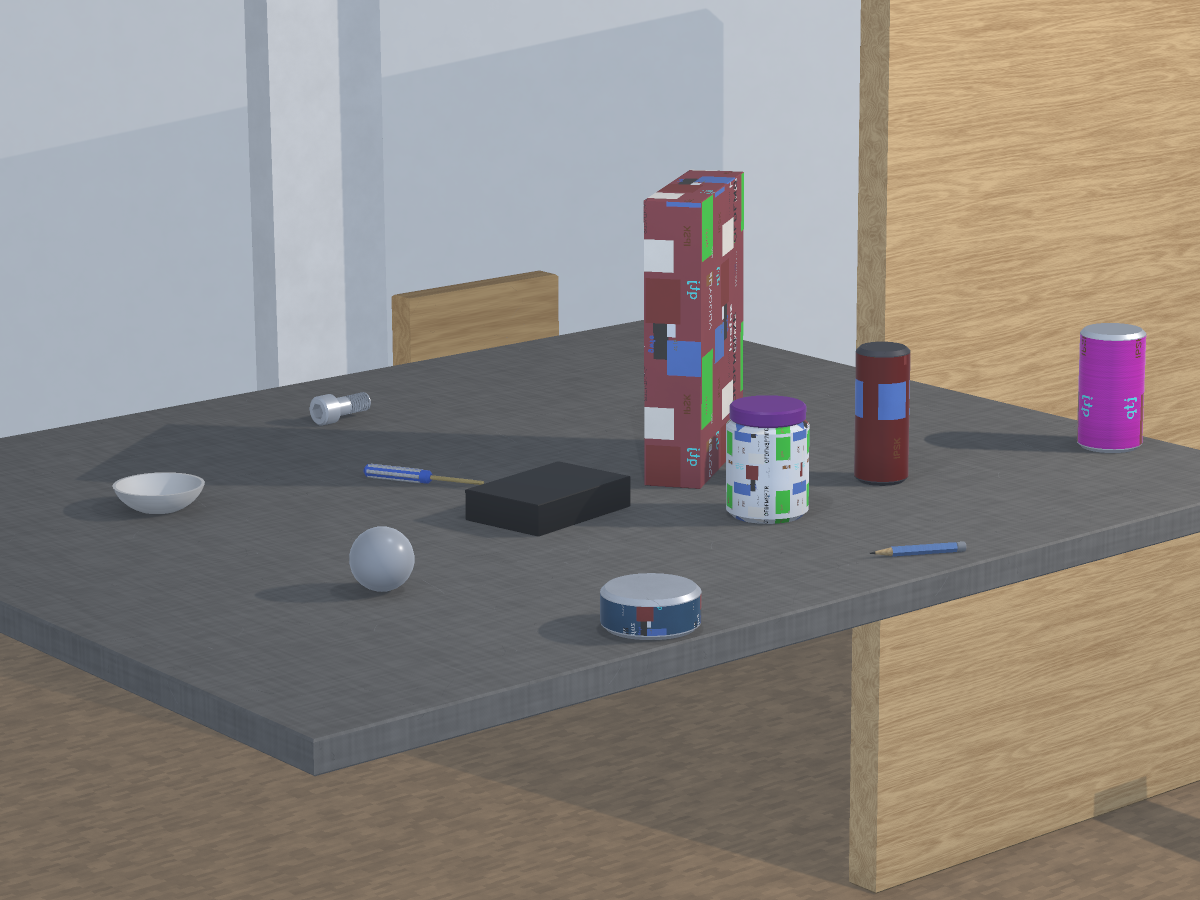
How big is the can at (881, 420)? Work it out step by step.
Real span ≈ 14.0 cm
Edge pixels: (880, 485), (883, 342)
Apparent span = √((883 − 880)² + (485 − 342)²) = 143 px
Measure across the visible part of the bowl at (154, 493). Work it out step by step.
Real span ≈ 8.0 cm
Edge pixels: (115, 493), (200, 493)
Apparent span = 200 − 115 = 85 px
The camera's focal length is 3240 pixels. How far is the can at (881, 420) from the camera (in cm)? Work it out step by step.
Distance = focal length × real span ÷ apparent span = 3240 × 14.0 ÷ 143 = 317.2 cm
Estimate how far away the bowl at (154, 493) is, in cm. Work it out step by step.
Distance = focal length × real span ÷ apparent span = 3240 × 8.0 ÷ 85 = 304.9 cm
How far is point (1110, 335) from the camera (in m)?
3.249
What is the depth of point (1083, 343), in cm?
326.9
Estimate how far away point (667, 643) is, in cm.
268.1
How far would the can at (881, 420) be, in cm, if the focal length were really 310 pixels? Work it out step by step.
Distance = focal length × real span ÷ apparent span = 310 × 14.0 ÷ 143 = 30.3 cm
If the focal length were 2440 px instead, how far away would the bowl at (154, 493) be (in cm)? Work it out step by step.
Distance = focal length × real span ÷ apparent span = 2440 × 8.0 ÷ 85 = 229.6 cm
